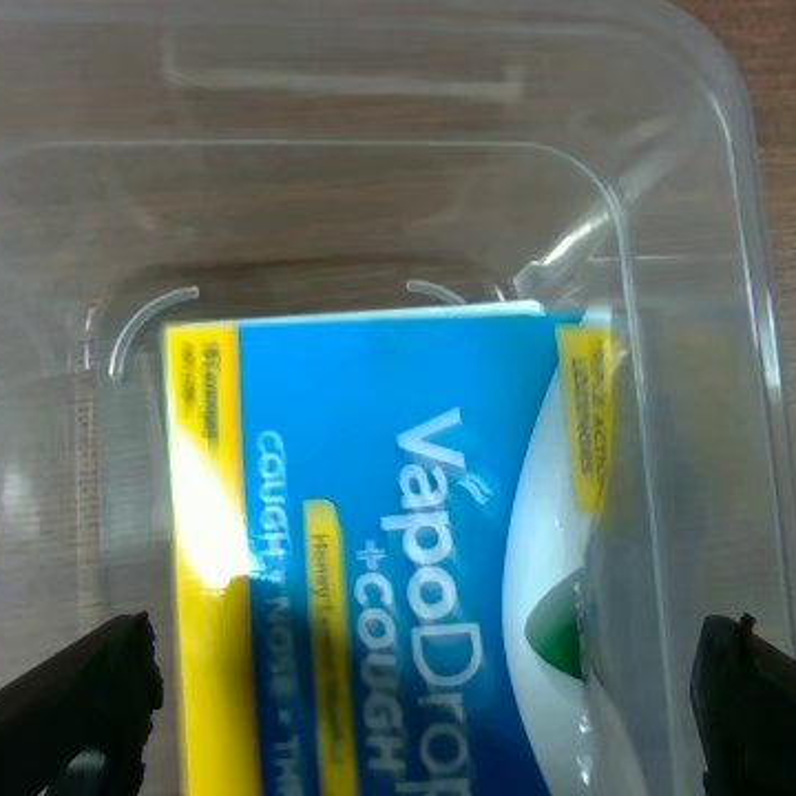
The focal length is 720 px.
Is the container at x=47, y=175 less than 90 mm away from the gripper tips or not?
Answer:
no
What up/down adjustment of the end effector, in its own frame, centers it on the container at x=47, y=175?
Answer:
43 mm up
